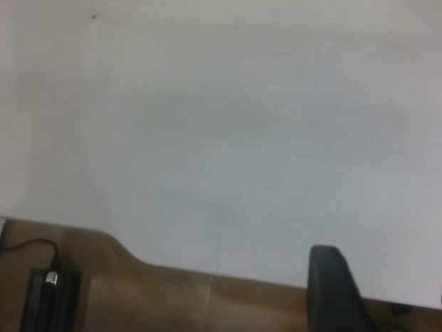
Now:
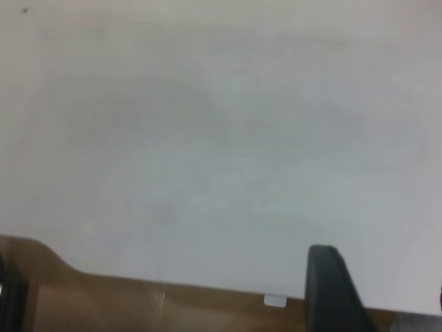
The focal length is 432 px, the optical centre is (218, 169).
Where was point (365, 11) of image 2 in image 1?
[424, 10]
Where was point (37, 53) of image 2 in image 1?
[103, 56]
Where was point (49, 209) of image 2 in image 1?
[115, 202]
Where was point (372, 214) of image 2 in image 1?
[430, 214]
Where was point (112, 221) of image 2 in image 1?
[173, 215]
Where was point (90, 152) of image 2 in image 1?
[152, 150]
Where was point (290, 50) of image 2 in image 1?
[346, 50]
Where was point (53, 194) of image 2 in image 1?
[119, 189]
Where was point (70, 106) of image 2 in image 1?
[134, 106]
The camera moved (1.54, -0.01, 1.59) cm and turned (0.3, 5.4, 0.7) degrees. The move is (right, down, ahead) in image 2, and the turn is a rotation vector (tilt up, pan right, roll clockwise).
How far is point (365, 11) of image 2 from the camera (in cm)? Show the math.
Match in image 1: (424, 10)
Lens distortion: small
With the camera's turn undone = (424, 10) rotated by (-0.3, -5.4, -0.7) degrees = (374, 16)
Shift in x = 374 - 365 = 9 px, too small to triangulate
Estimated depth ~ 48.0 cm
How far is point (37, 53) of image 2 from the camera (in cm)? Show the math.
Match in image 1: (103, 56)
Lens distortion: small
With the camera's turn undone = (103, 56) rotated by (-0.3, -5.4, -0.7) degrees = (57, 57)
Shift in x = 57 - 37 = 20 px
Pixels from centre = 57 - 218 = -161 px
Depth = (focal length * move right - pixels from centre * move ahead) / shift = (432 * 1.54 - (-161) * 1.59) / 20 = (665.28 - (-255.99)) / 20 = 921.27 / 20 = 46.1 cm
